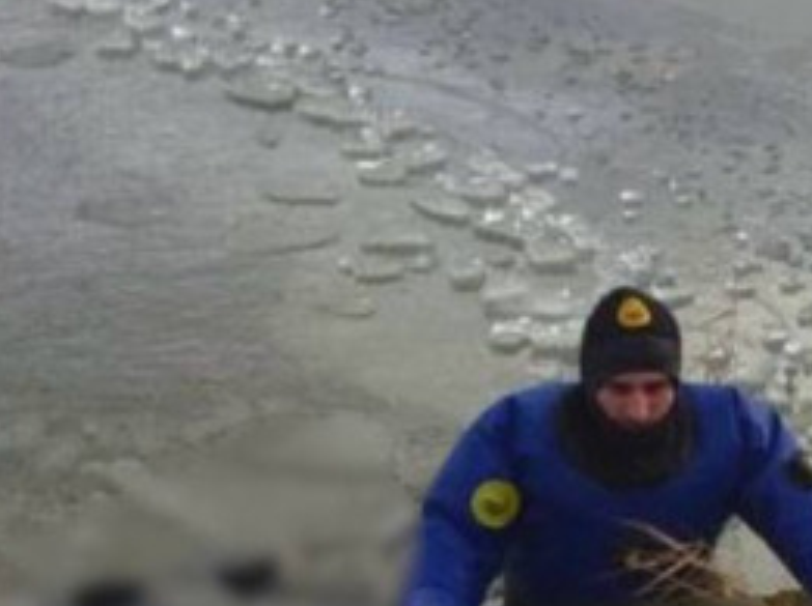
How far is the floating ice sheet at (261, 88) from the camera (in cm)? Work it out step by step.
Edges: (224, 84), (298, 97)
True size ≈ 17.6 cm
Size in pixels = √((298 − 224)² + (97 − 84)²) = 75 px
Focal length ≈ 2480 px
Distance from the camera = focal length × true size ÷ size in pixels = 2480 × 17.6 ÷ 75 = 582.0 cm
